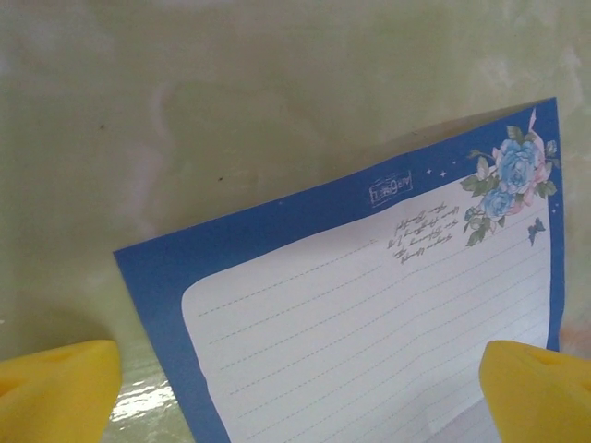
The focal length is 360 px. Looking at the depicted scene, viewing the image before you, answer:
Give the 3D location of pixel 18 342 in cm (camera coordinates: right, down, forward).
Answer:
(-6.5, 2.8, 8.4)

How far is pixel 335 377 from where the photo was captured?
4.98 inches

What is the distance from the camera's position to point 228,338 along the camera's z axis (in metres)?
0.106

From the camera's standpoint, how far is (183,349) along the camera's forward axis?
101 mm

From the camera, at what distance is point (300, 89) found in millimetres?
99

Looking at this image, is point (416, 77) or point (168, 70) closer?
point (168, 70)

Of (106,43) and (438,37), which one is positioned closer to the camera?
(106,43)

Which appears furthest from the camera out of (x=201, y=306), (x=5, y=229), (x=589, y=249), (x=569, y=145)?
(x=589, y=249)

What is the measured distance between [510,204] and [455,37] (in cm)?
7.0

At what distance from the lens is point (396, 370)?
0.456 ft

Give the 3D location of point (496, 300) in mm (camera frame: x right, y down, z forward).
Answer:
(87, 34, 156)

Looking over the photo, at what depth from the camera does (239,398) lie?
4.41 inches

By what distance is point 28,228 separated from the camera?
0.080 m

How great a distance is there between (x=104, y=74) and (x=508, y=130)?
0.446 feet

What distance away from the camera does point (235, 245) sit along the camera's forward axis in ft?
0.331

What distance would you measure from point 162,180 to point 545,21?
5.79 inches

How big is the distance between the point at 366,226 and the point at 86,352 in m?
0.084

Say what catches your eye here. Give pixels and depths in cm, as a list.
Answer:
- letter [369, 305]: 12.6 cm
